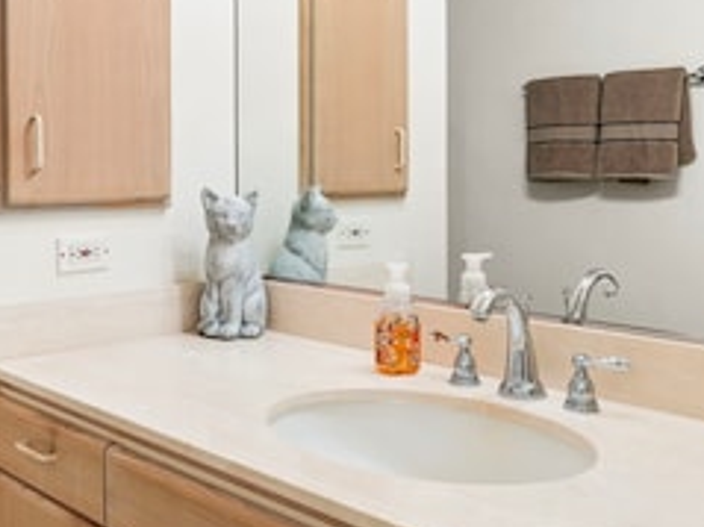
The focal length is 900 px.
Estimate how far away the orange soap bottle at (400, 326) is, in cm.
158.9
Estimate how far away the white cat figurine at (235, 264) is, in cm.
186.6
